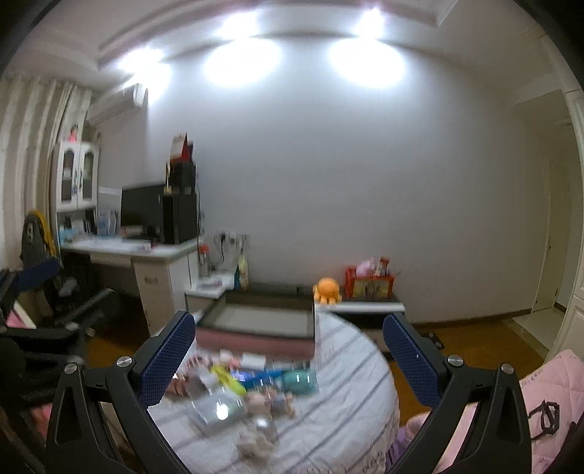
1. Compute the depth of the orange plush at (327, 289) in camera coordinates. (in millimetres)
Looks like 1384 mm.
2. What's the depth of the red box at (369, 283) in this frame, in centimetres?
Maybe 143.2 cm.
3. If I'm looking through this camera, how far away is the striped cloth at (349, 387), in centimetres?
Estimated at 36.1 cm.
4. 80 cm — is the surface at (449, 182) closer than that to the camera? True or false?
False.
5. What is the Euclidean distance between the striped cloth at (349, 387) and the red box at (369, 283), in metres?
It's about 1.155 m.
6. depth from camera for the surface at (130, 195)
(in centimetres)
Maybe 153.0 cm.
